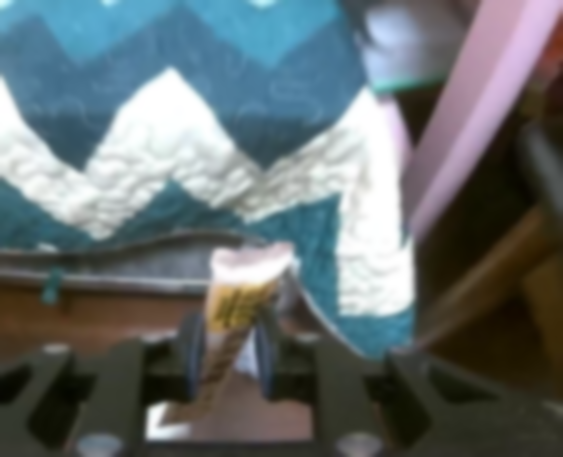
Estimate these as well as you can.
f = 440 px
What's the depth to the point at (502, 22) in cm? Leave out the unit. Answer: 25.4
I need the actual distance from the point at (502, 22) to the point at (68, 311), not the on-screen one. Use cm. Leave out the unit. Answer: 61.0
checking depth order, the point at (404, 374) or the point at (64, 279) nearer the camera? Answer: point at (404, 374)
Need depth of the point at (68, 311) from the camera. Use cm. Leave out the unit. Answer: 56.5
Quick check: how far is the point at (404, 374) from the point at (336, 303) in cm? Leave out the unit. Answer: 33.7
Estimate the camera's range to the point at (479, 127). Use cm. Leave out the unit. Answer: 31.4
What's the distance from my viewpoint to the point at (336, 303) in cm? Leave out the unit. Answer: 41.3
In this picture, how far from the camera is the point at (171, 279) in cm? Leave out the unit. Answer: 51.0
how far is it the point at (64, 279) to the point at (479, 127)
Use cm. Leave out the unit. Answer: 47.1
